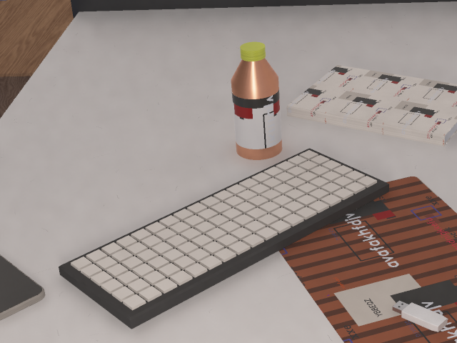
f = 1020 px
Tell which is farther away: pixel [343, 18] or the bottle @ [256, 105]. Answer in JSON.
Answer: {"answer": "pixel [343, 18]"}
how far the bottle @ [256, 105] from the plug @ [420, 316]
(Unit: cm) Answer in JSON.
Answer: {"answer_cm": 37.8}
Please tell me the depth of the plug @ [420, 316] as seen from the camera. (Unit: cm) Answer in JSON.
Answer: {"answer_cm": 94.2}
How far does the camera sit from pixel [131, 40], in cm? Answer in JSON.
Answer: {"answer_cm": 165.1}
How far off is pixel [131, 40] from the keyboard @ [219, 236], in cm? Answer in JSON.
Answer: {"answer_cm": 66.0}
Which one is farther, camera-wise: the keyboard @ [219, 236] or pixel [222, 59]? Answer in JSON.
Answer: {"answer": "pixel [222, 59]"}
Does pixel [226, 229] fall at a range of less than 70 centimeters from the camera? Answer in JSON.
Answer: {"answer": false}
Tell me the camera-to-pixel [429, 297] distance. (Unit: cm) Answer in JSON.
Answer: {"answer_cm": 97.9}
